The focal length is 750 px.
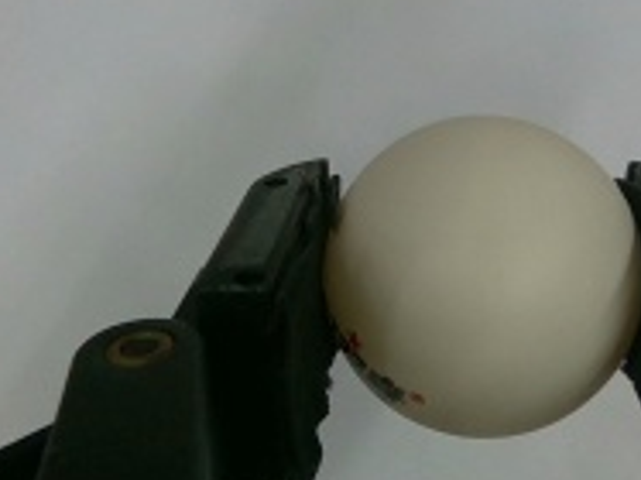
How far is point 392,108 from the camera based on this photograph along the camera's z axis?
0.23 metres

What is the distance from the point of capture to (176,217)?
244 millimetres

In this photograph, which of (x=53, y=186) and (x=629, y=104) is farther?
(x=53, y=186)

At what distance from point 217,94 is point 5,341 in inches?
4.11

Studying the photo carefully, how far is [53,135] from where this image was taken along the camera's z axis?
0.839 feet

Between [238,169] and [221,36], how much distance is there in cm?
4.5

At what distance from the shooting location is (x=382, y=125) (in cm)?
23.2

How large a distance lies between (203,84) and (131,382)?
0.621ft

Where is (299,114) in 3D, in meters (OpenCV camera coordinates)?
(-0.006, -0.040, 0.238)

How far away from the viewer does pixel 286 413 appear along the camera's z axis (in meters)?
0.08

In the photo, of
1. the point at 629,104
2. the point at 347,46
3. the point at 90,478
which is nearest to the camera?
the point at 90,478

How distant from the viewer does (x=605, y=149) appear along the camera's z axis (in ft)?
0.71

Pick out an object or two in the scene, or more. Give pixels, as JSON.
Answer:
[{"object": "cream-white ball", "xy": [485, 279]}]

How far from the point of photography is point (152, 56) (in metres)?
0.25

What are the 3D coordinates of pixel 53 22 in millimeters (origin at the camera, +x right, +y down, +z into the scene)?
(-89, -74, 259)

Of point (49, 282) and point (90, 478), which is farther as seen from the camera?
point (49, 282)

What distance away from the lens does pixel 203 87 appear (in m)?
0.25
